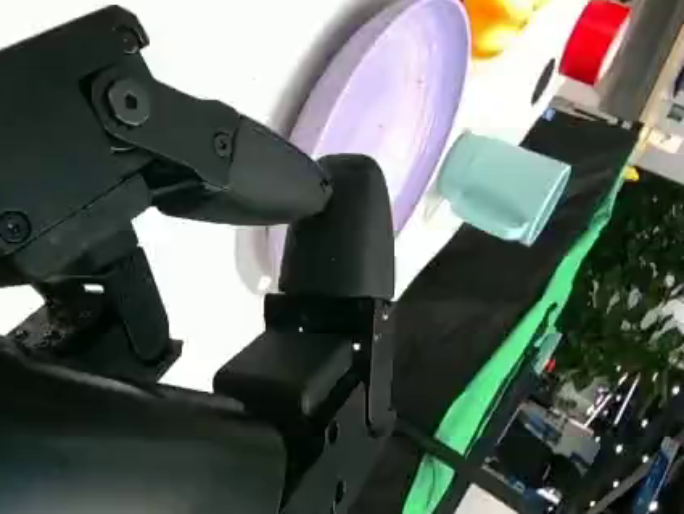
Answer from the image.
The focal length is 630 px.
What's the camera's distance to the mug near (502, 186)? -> 547 millimetres.
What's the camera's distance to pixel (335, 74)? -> 295 millimetres.
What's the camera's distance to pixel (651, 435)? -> 4952 millimetres.
